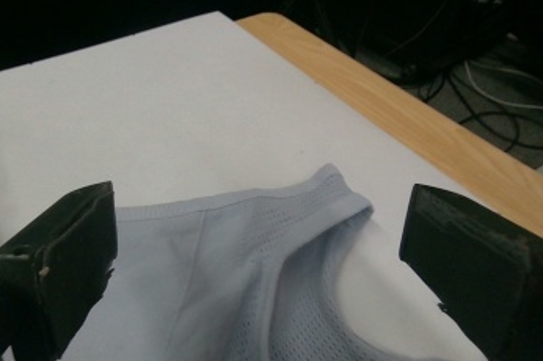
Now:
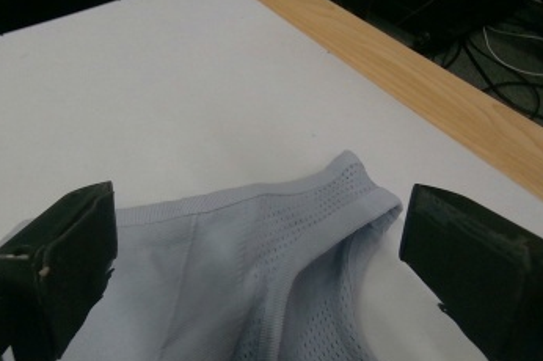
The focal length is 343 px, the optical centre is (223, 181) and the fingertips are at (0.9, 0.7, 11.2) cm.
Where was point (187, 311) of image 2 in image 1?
[198, 285]
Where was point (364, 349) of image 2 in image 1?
[340, 319]
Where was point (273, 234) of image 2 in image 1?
[267, 228]
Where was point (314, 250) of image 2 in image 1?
[300, 240]
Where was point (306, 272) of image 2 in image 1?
[294, 258]
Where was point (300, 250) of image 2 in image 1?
[289, 240]
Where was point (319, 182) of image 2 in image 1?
[305, 188]
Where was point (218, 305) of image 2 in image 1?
[223, 282]
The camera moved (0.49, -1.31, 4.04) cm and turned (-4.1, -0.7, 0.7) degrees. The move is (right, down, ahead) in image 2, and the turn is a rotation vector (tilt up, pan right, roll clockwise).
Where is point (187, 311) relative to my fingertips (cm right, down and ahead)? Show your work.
In image 1: (198, 285)
Lens distortion: small
With the camera's turn undone = (198, 285) rotated by (4.1, 0.7, -0.7) degrees = (204, 259)
Disparity in y = 259 − 311 = -52 px
Pixels from centre = 259 − 181 = 78 px
Depth = (focal length × move down − pixels from centre × move ahead) / disparity = (343 × (-1.31) − 78 × 4.04) / (-52) = (-449.33 − 315.12) / (-52) = -764.45 / (-52) = 14.7 cm
Right of the camera = (x − centre x) × depth / focal length = (187 − 223) × 14.7 / 343 = -1.5 cm
Down from the camera = (y − centre y) × depth / focal length = (311 − 181) × 14.7 / 343 = 5.6 cm
Offset = (right, down, depth) − fingertips = (-1.5, 5.6, 14.7) − (0.9, 0.7, 11.2) = (-2.4, 4.9, 3.5) cm
Between the fingers? no
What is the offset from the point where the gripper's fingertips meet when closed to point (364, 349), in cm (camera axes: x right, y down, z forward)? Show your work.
In image 1: (340, 319)
Lens distortion: small
With the camera's turn undone = (340, 319) rotated by (4.1, 0.7, -0.7) degrees = (343, 290)
Disparity in y = 290 − 349 = -59 px
Pixels from centre = 290 − 181 = 109 px
Depth = (focal length × move down − pixels from centre × move ahead) / disparity = (343 × (-1.31) − 109 × 4.04) / (-59) = (-449.33 − 440.36) / (-59) = -889.69 / (-59) = 15.1 cm
Right of the camera = (x − centre x) × depth / focal length = (364 − 223) × 15.1 / 343 = 6.2 cm
Down from the camera = (y − centre y) × depth / focal length = (349 − 181) × 15.1 / 343 = 7.4 cm
Offset = (right, down, depth) − fingertips = (6.2, 7.4, 15.1) − (0.9, 0.7, 11.2) = (5.3, 6.7, 3.9) cm
Between the fingers? no
